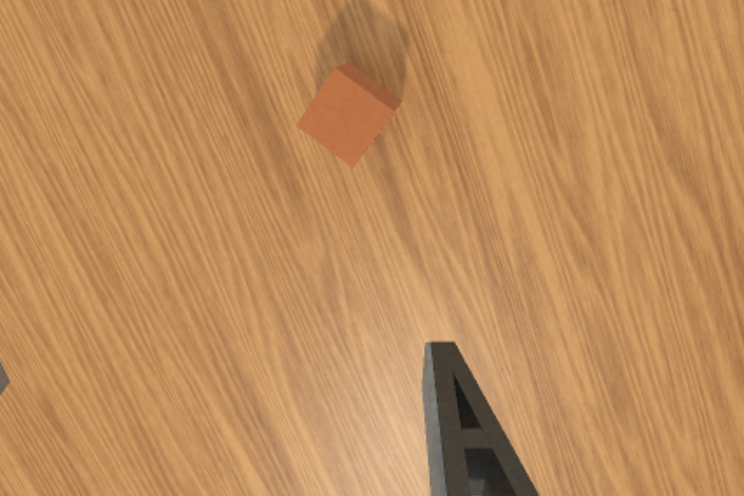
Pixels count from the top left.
how far away is the cube near column 348, row 112 from the camera in this shot
A rough figure will do. Around 8 inches.
How big is the sideways gap from the hand to the point at column 544, row 276, and which way? A rough figure will do. Right 4 inches.
With a tolerance of 2 inches, is the gripper pointed at the cube near column 348, row 112? (Y/N) Y.
